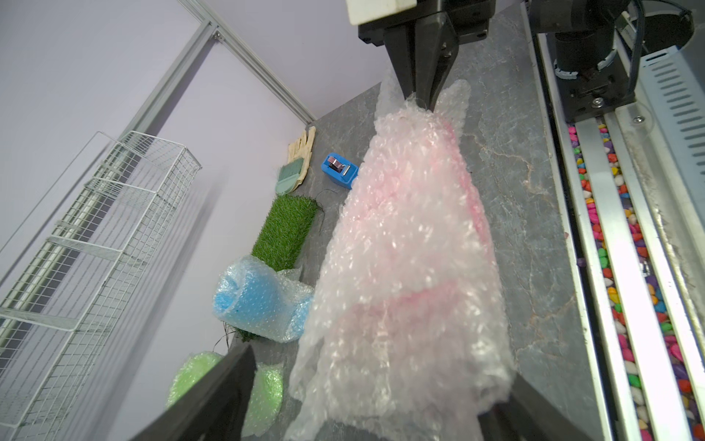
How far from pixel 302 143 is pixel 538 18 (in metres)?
0.690

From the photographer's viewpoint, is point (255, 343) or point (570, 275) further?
point (255, 343)

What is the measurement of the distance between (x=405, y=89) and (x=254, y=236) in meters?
0.704

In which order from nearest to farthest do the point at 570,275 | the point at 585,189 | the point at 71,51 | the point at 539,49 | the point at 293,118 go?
the point at 570,275, the point at 585,189, the point at 539,49, the point at 71,51, the point at 293,118

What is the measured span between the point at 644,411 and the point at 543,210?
20.1 cm

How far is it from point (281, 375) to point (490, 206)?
1.551 feet

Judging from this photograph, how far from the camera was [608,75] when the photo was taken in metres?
0.334

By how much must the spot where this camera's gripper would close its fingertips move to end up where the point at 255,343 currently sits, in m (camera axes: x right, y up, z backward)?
(-0.232, -0.222, -0.476)

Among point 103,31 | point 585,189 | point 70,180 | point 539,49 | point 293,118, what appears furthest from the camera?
point 293,118

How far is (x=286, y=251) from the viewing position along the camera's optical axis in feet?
1.974

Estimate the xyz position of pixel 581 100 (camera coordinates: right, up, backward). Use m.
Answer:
(0.316, 0.154, -0.346)

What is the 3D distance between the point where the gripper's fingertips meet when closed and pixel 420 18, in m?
0.198

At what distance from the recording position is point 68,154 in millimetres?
487

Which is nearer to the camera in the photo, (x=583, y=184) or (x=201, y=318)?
(x=583, y=184)

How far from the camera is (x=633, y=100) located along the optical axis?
0.313m

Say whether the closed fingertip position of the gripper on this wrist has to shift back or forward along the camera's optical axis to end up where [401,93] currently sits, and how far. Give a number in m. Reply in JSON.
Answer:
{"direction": "forward", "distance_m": 0.096}

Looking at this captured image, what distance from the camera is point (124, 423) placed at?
1.679 feet

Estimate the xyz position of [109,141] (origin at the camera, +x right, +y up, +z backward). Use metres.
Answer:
(-0.530, 0.153, -0.531)

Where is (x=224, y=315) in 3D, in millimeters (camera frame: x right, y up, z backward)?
(-199, -139, -375)

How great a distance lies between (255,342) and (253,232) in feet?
1.035

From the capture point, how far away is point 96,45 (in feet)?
1.775

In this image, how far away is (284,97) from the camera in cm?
90.6

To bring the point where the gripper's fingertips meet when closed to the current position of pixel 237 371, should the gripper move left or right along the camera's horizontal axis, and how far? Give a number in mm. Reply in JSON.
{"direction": "left", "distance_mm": 40}

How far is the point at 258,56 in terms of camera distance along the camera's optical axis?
0.806 metres

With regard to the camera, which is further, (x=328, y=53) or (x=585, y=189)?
(x=328, y=53)

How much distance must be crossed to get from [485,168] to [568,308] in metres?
0.216

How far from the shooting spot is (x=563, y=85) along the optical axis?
368 mm
